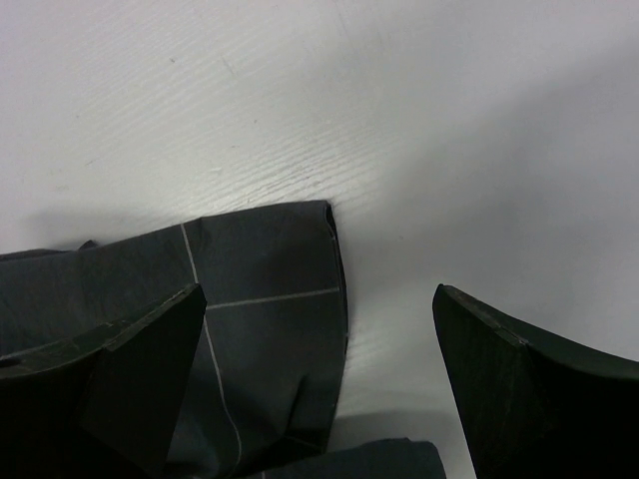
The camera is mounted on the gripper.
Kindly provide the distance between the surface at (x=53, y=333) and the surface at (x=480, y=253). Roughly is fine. 21 centimetres
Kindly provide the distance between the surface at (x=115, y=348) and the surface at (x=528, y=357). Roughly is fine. 9 centimetres
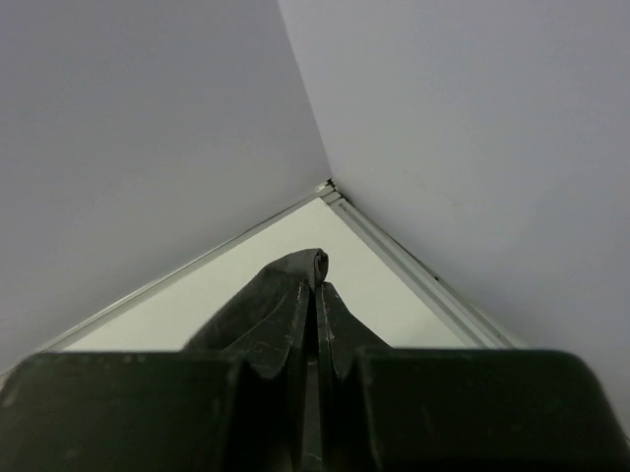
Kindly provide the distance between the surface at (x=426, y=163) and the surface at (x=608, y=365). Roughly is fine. 30 centimetres
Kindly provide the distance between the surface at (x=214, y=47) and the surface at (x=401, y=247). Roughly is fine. 45 centimetres
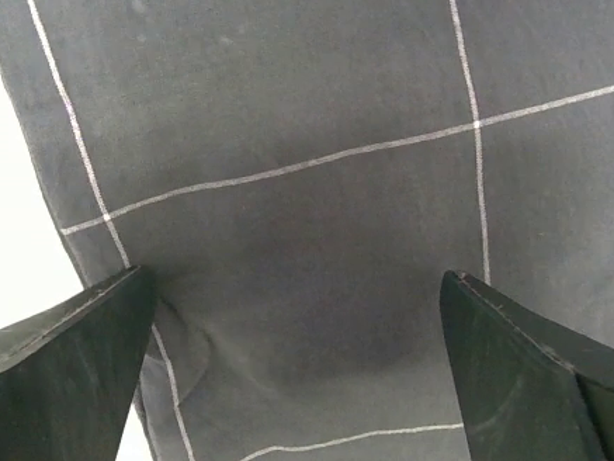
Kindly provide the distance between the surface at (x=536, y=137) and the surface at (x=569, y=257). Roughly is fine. 4 centimetres
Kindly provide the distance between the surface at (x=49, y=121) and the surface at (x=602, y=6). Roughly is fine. 14 centimetres
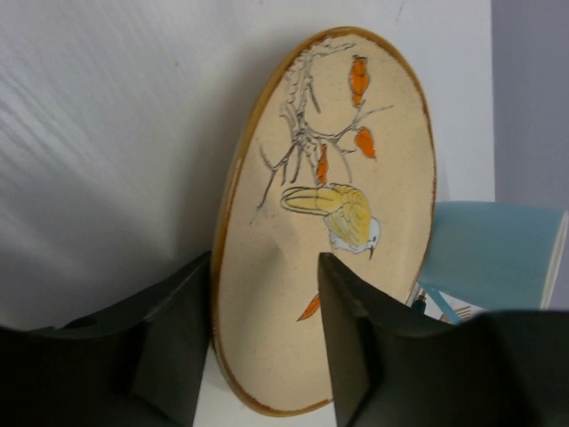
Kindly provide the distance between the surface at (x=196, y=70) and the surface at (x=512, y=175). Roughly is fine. 55 centimetres
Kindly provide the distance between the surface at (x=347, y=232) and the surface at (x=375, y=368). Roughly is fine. 14 centimetres
